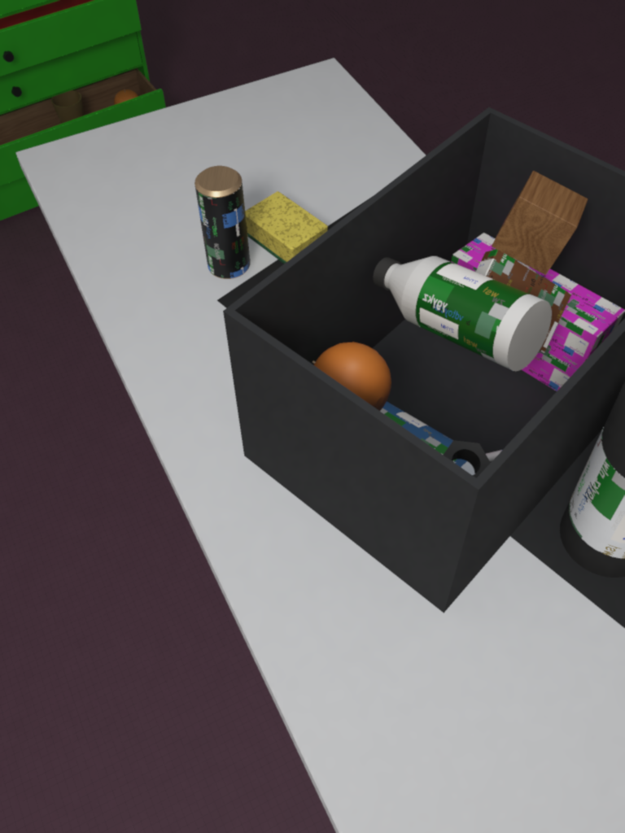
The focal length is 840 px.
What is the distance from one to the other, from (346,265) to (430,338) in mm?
199

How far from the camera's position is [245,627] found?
0.77 metres

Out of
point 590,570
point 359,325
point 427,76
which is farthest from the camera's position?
point 427,76

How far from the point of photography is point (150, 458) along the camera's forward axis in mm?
1979

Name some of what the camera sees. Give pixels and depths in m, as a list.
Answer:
- can (223, 221): 0.952 m
- block (540, 223): 0.784 m

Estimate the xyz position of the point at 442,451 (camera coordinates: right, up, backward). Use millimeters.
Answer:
(115, -31, -741)

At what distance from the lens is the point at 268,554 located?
2.660 ft

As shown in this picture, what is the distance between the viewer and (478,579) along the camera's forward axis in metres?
0.79

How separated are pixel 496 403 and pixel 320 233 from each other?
0.31 m

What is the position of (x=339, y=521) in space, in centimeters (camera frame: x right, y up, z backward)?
(2.6, -10.2, -80.9)

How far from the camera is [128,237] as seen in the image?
107.8 centimetres

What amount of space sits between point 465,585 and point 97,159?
78.6 cm

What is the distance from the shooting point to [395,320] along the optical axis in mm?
965

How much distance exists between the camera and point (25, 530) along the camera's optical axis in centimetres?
187.0

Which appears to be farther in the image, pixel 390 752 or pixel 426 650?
pixel 426 650

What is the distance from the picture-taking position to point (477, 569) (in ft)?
2.55

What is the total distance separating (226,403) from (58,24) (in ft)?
5.73

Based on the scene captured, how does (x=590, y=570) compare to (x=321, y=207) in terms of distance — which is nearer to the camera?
(x=590, y=570)
